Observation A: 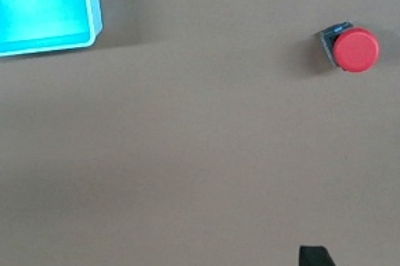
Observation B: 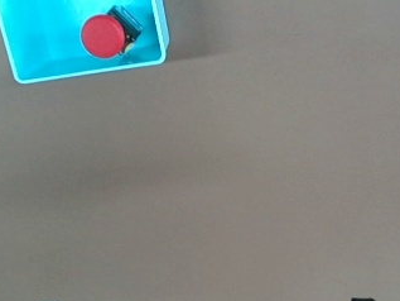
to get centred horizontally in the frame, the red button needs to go right.
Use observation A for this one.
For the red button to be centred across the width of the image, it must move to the left.
